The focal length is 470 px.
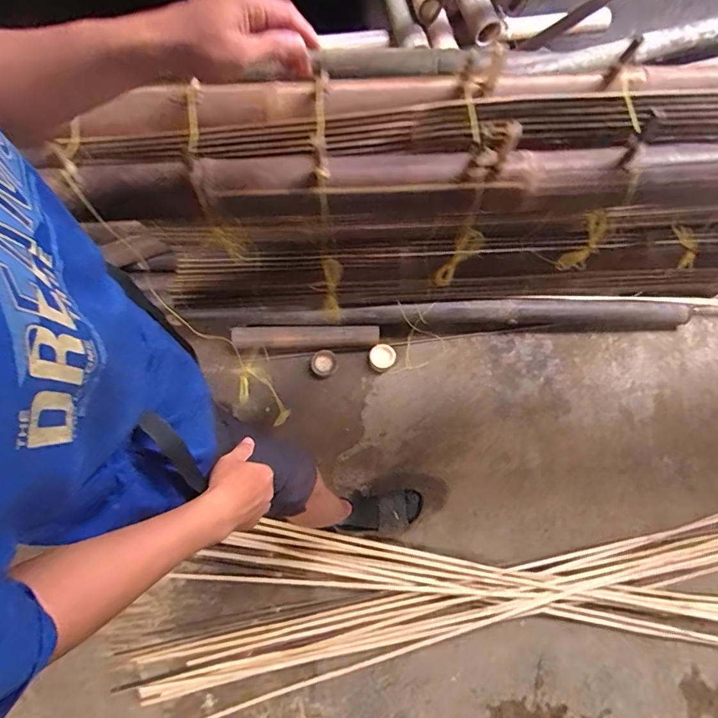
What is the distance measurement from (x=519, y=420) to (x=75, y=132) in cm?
127.6

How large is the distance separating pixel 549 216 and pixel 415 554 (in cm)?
95.9

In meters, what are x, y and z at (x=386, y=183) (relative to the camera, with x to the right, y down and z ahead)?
(0.034, -0.221, 0.596)

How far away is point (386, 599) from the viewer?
4.248 feet

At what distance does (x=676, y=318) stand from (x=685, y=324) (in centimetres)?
3.9

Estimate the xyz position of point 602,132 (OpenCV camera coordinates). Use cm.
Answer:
(32.3, -30.1, 62.8)

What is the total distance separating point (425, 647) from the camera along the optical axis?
4.135ft

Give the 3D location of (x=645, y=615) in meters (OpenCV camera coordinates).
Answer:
(0.770, 0.691, 1.273)

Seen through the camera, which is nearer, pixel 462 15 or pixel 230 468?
pixel 230 468

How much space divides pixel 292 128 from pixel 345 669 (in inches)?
50.47

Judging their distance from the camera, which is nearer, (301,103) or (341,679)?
(301,103)

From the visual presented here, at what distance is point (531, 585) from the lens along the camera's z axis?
1.289 m

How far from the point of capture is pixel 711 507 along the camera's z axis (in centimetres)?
134.8

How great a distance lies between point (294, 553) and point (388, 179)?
1083 millimetres

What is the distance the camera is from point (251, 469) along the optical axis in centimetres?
59.2

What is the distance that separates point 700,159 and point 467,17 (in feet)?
3.465

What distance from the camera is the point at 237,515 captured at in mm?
547

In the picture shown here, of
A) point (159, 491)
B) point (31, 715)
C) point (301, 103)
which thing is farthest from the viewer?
point (31, 715)

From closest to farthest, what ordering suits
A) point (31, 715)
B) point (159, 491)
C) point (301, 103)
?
point (159, 491) < point (301, 103) < point (31, 715)

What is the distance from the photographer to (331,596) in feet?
4.271

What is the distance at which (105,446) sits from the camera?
1.368 feet

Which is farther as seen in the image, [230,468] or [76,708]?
[76,708]

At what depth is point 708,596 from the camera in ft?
4.226
